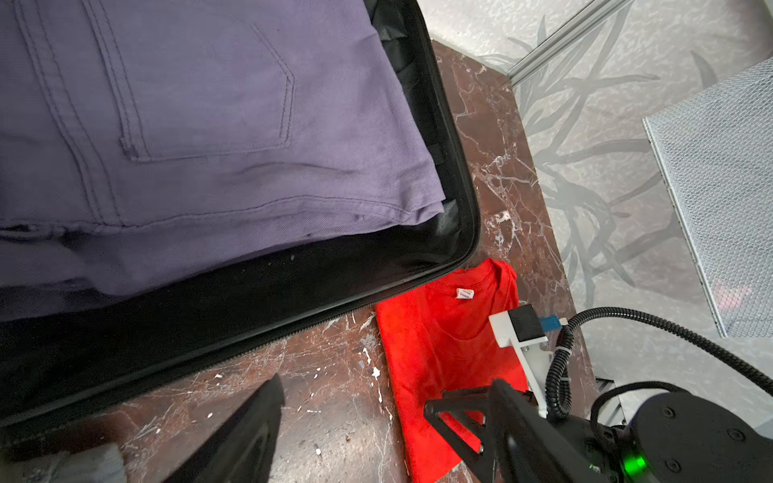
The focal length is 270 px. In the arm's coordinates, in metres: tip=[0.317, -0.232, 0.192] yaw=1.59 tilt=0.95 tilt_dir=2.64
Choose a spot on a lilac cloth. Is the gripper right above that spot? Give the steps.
Lilac cloth: pixel (210, 133)
Going straight down, the gripper lands at: (263, 363)
Gap right in the picture ≈ -0.068 m
Gap up in the picture ≈ 0.157 m
Picture right, in the arm's axes = (cos(yaw), sin(yaw)) = (cos(1.59), sin(1.59)) = (-0.019, 1.000)
Picture up, in the arm's axes = (-sin(yaw), cos(yaw)) = (-1.000, -0.019)
Move = gap right × picture right + gap up × picture up = -0.068 × (-0.019, 1.000) + 0.157 × (-1.000, -0.019) = (-0.156, -0.071) m
New position = tip + move = (0.317, -0.232) + (-0.156, -0.071) = (0.161, -0.303) m
Length of the move = √((-0.156)² + (-0.071)²) = 0.171 m
Lined up (within 0.02 m)? 0.171 ≥ 0.02, so no
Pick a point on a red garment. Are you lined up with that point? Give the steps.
Red garment: pixel (444, 353)
Going straight down, the gripper lands at: (263, 363)
Gap right in the picture ≈ 0.204 m
Gap up in the picture ≈ 0.001 m
Picture right, in the arm's axes = (cos(yaw), sin(yaw)) = (cos(1.59), sin(1.59)) = (-0.019, 1.000)
Picture up, in the arm's axes = (-sin(yaw), cos(yaw)) = (-1.000, -0.019)
Move = gap right × picture right + gap up × picture up = 0.204 × (-0.019, 1.000) + 0.001 × (-1.000, -0.019) = (-0.005, 0.204) m
New position = tip + move = (0.317, -0.232) + (-0.005, 0.204) = (0.312, -0.028) m
Length of the move = √((-0.005)² + 0.204²) = 0.204 m
Lined up (within 0.02 m)? 0.204 ≥ 0.02, so no
